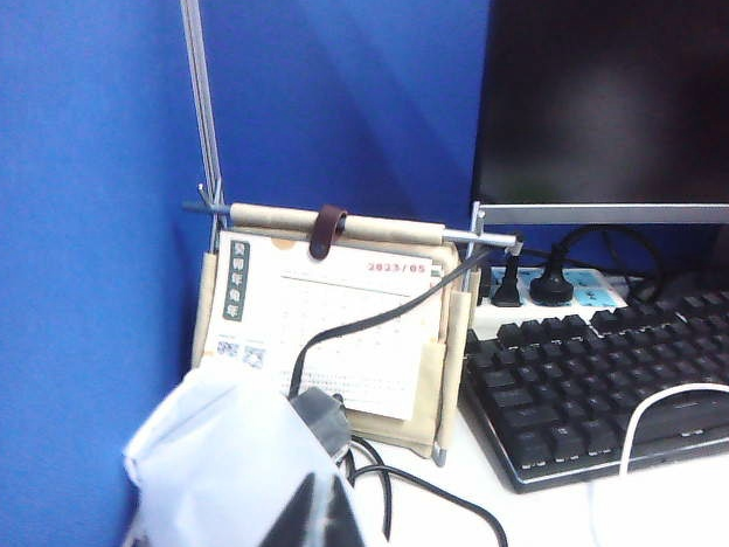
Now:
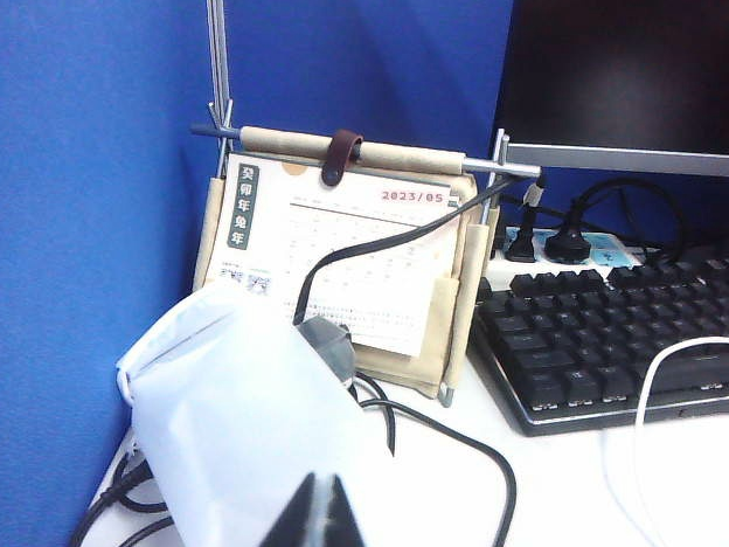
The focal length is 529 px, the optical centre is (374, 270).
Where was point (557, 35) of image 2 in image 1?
[527, 105]
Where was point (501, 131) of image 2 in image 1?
[477, 205]
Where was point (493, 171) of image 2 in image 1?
[471, 241]
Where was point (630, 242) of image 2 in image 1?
[613, 272]
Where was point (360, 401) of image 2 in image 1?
[357, 469]
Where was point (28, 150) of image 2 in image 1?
[32, 280]
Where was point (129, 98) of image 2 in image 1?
[122, 197]
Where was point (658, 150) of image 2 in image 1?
[630, 203]
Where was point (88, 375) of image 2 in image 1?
[96, 470]
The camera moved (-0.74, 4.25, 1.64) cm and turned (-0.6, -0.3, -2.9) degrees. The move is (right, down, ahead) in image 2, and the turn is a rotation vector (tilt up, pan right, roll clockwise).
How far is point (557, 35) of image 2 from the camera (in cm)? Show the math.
In image 1: (527, 105)
Lens distortion: small
Corrected for the turn = (527, 105) rotated by (0.6, 0.3, 2.9) degrees = (539, 107)
Parallax in y = 107 - 35 = 72 px
Pixels from centre = 107 - 270 = -163 px
Depth = (focal length * move down - pixels from centre * move ahead) / parallax = (529 * 4.25 - (-163) * 1.64) / 72 = (2248.25 - (-267.32)) / 72 = 2515.57 / 72 = 34.9 cm
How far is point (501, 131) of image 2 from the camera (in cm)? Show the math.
In image 1: (477, 205)
Lens distortion: small
Corrected for the turn = (477, 205) rotated by (0.6, 0.3, 2.9) degrees = (483, 205)
Parallax in y = 205 - 131 = 74 px
Pixels from centre = 205 - 270 = -65 px
Depth = (focal length * move down - pixels from centre * move ahead) / parallax = (529 * 4.25 - (-65) * 1.64) / 74 = (2248.25 - (-106.6)) / 74 = 2354.85 / 74 = 31.8 cm
